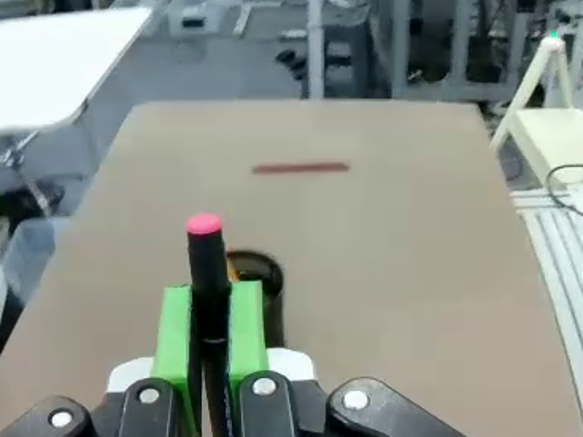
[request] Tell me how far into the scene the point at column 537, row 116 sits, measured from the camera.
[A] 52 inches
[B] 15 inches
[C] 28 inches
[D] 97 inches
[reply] A
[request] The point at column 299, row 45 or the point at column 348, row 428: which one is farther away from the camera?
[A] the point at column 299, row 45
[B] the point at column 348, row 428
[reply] A
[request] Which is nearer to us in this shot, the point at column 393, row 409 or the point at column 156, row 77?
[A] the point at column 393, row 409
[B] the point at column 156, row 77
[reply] A
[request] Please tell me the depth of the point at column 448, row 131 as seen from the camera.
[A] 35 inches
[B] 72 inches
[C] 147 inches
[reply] A
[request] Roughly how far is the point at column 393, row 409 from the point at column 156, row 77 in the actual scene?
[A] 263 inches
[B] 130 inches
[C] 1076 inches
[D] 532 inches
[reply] B
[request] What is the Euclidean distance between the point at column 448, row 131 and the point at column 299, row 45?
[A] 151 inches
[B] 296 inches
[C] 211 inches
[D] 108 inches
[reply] D
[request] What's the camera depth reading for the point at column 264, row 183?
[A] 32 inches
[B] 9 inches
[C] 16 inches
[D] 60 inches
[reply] A
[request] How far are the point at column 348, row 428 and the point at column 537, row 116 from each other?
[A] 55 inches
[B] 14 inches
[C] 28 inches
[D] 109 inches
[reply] A
